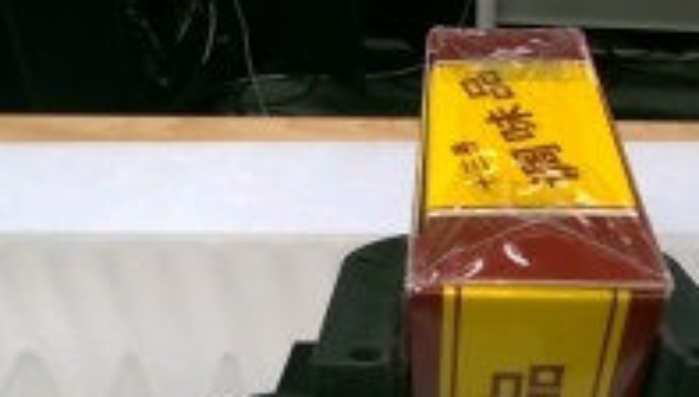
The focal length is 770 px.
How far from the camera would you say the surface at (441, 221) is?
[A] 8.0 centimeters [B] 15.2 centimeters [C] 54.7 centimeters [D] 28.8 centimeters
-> A
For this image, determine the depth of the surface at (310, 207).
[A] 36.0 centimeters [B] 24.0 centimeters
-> A
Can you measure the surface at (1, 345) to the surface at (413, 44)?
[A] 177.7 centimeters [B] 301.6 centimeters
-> A
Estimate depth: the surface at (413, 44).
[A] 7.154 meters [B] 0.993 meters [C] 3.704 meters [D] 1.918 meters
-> D
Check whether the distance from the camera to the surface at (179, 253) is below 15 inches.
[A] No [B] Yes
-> B
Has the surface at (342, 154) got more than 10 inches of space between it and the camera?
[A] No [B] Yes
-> B
